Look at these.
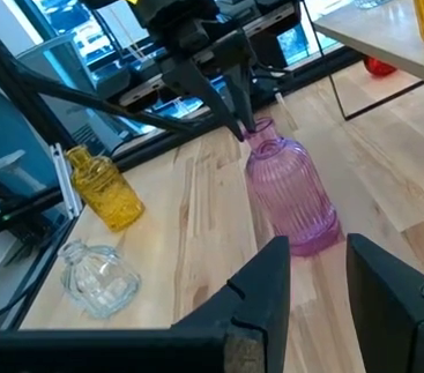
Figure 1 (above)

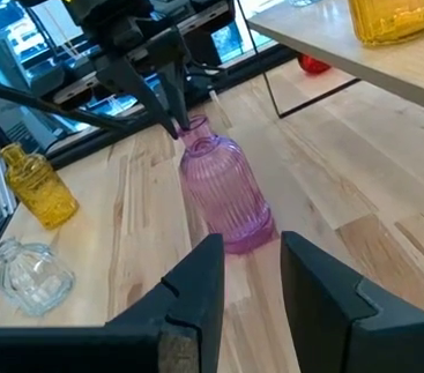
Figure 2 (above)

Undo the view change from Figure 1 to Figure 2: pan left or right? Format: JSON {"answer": "left"}
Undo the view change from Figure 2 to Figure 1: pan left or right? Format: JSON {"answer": "right"}
